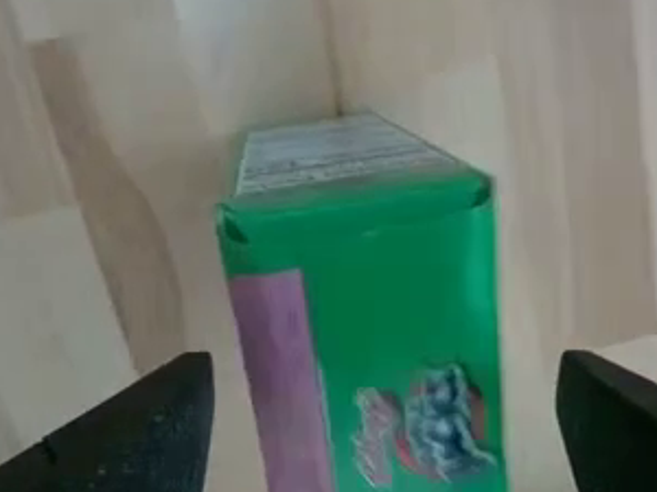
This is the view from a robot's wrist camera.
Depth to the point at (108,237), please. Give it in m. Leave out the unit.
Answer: 0.224
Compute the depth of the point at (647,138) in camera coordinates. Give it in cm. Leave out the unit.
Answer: 22.7
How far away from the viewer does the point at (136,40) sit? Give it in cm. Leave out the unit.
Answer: 21.0
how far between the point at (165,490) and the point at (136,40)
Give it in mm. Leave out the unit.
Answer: 160
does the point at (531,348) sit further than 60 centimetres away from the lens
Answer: nope
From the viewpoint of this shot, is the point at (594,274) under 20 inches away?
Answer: yep
